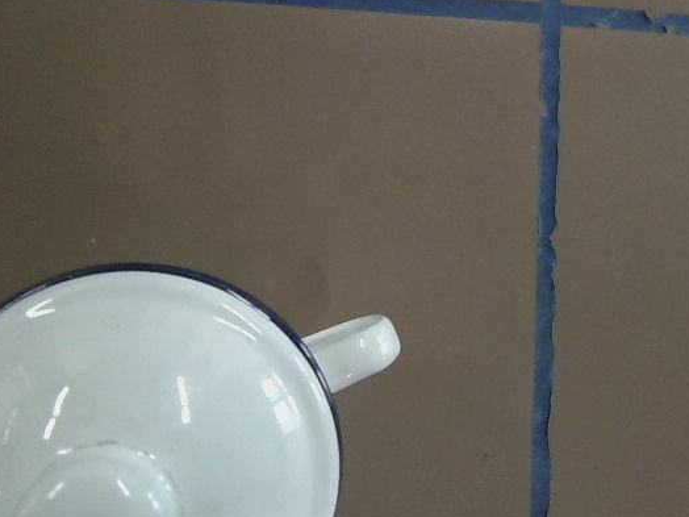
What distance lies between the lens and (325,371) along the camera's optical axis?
0.198 meters

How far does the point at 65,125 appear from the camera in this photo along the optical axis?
26.1 cm

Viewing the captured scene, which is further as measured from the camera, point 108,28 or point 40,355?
point 108,28

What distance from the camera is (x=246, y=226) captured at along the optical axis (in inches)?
10.54

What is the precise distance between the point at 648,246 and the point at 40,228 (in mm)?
274

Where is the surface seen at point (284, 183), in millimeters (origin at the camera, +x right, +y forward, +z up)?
(-26, 269, 33)

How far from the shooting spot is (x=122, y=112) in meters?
0.263

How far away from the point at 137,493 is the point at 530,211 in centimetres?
21.0

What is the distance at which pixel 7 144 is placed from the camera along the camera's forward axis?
0.258 metres

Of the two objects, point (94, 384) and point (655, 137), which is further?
point (655, 137)

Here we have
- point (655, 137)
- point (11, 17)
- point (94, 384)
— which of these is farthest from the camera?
point (655, 137)

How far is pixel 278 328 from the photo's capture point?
164 mm

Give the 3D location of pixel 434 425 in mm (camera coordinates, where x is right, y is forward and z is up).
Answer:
(41, 277, -77)

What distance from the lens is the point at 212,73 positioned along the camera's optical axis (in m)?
0.266

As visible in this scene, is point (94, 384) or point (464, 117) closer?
point (94, 384)

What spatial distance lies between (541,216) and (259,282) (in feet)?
0.435

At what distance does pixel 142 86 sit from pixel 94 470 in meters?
0.179

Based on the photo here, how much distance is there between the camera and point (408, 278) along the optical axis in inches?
10.83

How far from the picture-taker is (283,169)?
0.884 ft

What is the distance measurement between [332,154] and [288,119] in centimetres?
2.4

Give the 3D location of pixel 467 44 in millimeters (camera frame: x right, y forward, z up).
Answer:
(56, 277, 97)

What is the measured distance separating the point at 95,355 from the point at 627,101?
25.7 cm

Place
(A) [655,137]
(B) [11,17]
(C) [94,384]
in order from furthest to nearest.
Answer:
(A) [655,137] > (B) [11,17] > (C) [94,384]
